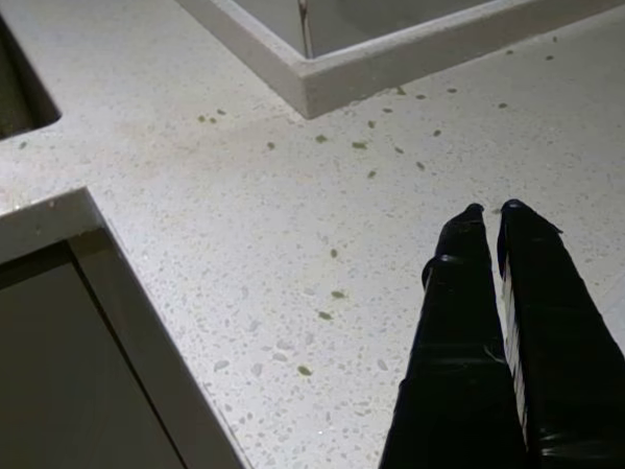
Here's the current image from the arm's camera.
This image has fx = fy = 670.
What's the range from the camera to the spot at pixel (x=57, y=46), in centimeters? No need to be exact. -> 71 cm.
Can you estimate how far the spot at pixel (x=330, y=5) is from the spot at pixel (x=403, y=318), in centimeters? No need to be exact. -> 27 cm.
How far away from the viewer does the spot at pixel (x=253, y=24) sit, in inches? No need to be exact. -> 24 in.
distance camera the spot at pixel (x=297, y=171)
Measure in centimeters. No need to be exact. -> 53 cm.
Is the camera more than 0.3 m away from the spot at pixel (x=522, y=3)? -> Yep.
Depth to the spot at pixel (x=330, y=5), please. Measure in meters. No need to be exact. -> 0.55 m.
